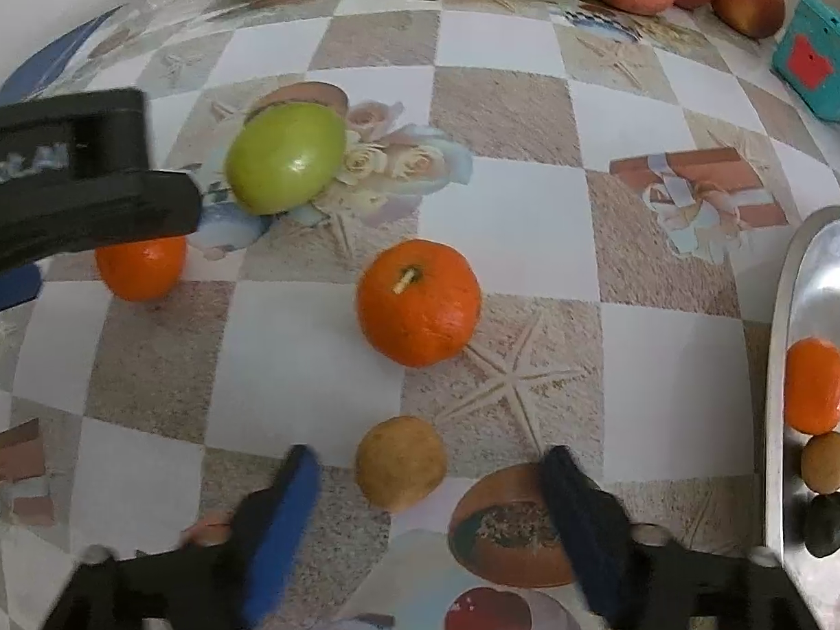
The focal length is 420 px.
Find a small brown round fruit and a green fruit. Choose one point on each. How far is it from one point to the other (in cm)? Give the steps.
Small brown round fruit: pixel (399, 456), depth: about 10.7 cm
Green fruit: pixel (284, 156), depth: about 12.8 cm
Gap across the image: about 10.2 cm
Depth gap = 12.8 - 10.7 = 2.1 cm
Total distance = sqrt(gap across the image^2 + depth gap^2) = sqrt(10.2^2 + 2.1^2) = 10.4 cm
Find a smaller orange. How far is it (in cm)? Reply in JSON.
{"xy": [139, 271], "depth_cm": 12.3}
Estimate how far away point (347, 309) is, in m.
0.142
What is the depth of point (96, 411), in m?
0.132
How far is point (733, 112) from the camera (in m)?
0.172
